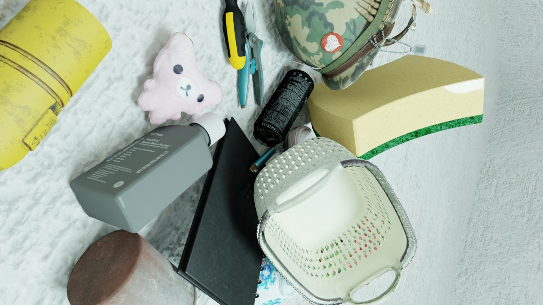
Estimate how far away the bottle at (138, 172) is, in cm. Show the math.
Opposite edges: (85, 212), (225, 124)
Real size parallel to the image plane ≈ 18.2 cm
Size in pixels = √((225 - 85)² + (212 - 124)²) = 165 px
Focal length ≈ 390 px
Distance from the camera = focal length · real size / size in pixels = 390 · 18.2 / 165 = 43.0 cm
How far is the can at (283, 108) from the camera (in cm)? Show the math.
Opposite edges: (304, 71), (261, 144)
Real size parallel to the image plane ≈ 13.5 cm
Size in pixels = √((304 - 261)² + (144 - 71)²) = 85 px
Distance from the camera = focal length · real size / size in pixels = 390 · 13.5 / 85 = 61.9 cm
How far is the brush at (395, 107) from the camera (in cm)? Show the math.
Opposite edges: (314, 131), (484, 77)
Real size parallel to the image plane ≈ 30.3 cm
Size in pixels = √((484 - 314)² + (131 - 77)²) = 178 px
Distance from the camera = focal length · real size / size in pixels = 390 · 30.3 / 178 = 66.4 cm
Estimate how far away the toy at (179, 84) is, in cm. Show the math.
Opposite edges: (172, 35), (215, 105)
Real size parallel to the image plane ≈ 9.5 cm
Size in pixels = √((215 - 172)² + (105 - 35)²) = 82 px
Distance from the camera = focal length · real size / size in pixels = 390 · 9.5 / 82 = 45.2 cm
